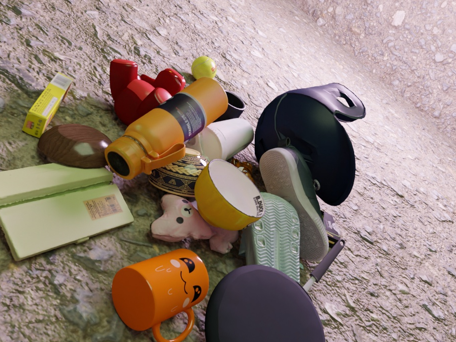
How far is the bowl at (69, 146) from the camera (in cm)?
70.6
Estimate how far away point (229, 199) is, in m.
0.678
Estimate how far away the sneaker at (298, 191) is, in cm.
86.9
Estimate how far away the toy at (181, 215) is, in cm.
71.3
